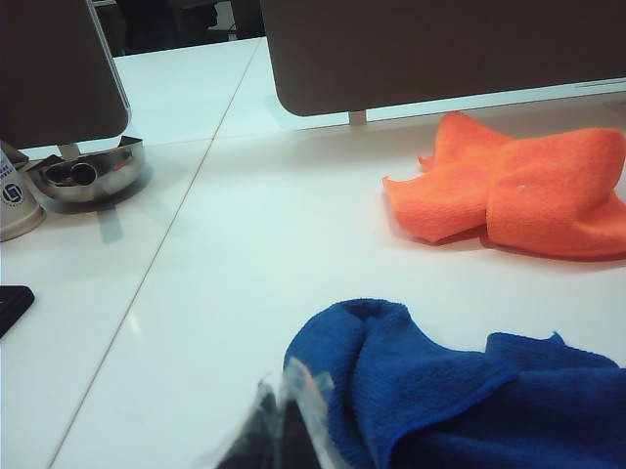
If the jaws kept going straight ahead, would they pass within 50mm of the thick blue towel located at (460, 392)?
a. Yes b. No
b. No
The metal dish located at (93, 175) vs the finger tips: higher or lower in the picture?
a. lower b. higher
b. higher
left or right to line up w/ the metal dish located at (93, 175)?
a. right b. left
b. left
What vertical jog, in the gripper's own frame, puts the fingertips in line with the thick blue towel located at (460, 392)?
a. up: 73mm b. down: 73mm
b. down: 73mm
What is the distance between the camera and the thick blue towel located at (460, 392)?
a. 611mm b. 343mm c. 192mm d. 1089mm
c. 192mm
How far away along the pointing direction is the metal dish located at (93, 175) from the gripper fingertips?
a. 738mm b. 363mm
b. 363mm
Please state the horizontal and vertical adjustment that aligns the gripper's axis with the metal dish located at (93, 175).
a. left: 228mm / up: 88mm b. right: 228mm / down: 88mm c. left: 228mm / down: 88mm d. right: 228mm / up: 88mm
c. left: 228mm / down: 88mm
